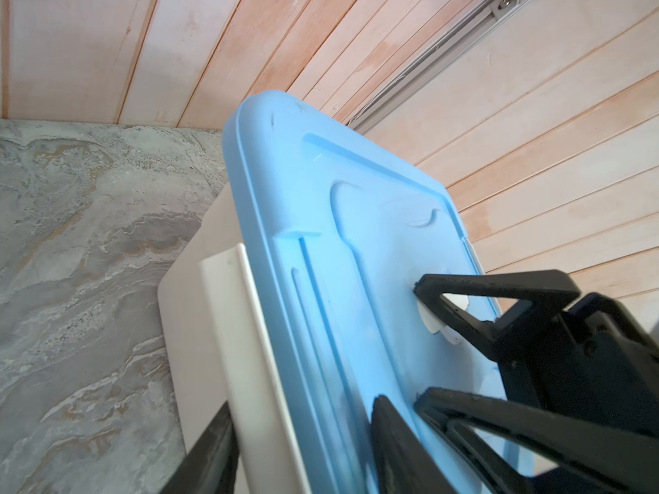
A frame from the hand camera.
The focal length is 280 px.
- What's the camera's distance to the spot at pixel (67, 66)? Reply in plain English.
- It's roughly 7.3 inches from the lens.
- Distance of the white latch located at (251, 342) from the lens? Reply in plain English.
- The white latch located at (251, 342) sits about 3.3 inches away.
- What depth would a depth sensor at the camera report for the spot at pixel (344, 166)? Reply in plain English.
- The camera is 6.4 inches from the spot at pixel (344, 166).
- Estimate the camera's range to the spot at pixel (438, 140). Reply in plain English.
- I'd say 23.5 inches.
